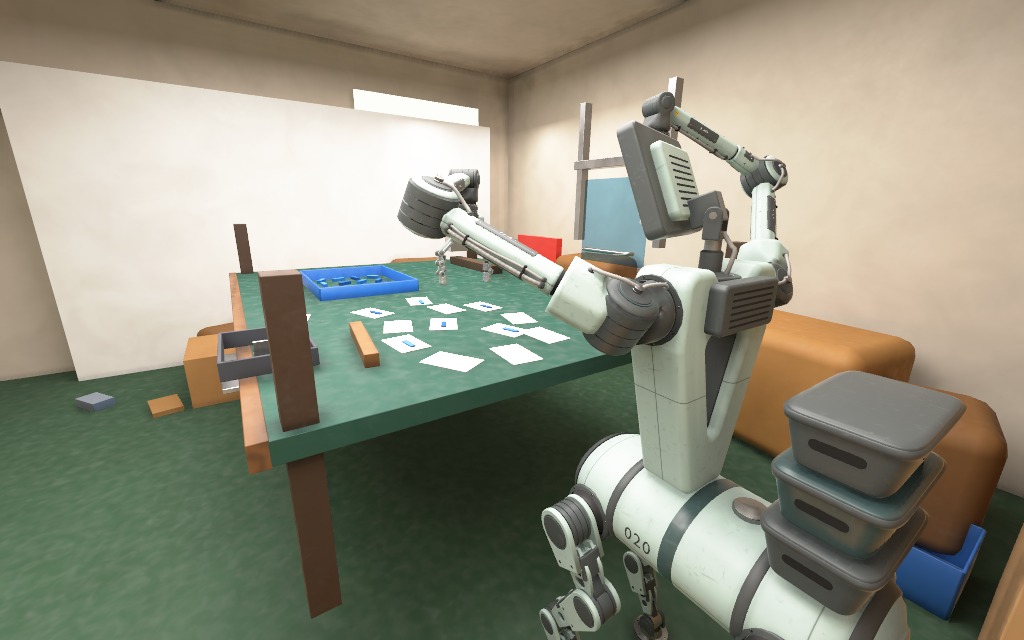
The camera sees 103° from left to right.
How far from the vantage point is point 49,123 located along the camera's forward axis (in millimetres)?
2415

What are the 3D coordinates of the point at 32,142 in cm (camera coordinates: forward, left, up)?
(239.5, 279.3, 103.4)

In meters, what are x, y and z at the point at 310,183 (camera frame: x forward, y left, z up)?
(3.234, 1.585, 1.074)

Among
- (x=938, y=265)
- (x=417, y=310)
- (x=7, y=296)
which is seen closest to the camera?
(x=417, y=310)

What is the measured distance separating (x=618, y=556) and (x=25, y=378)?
12.856ft

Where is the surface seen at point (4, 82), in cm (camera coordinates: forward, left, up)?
(228.9, 282.6, 132.3)

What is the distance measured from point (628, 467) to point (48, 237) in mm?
3590

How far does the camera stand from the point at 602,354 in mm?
1125

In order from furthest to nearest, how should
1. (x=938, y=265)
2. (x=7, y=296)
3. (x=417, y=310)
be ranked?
1. (x=7, y=296)
2. (x=938, y=265)
3. (x=417, y=310)

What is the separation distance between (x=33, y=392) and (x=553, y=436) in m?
3.246

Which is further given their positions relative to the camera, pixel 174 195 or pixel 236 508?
pixel 174 195

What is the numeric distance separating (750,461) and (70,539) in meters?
2.762

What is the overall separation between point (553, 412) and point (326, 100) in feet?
10.225

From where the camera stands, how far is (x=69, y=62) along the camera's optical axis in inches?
101.69

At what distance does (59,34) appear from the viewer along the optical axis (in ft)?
8.318

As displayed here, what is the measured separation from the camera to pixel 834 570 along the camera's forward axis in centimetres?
51.2

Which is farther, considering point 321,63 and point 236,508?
point 321,63

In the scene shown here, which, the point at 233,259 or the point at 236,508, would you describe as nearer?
the point at 236,508

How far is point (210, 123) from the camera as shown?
9.244 feet

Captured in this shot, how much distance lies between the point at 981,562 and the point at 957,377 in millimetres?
826

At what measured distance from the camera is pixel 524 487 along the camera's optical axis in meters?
1.766

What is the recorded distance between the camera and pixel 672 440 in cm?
72.8

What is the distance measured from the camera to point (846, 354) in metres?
1.667
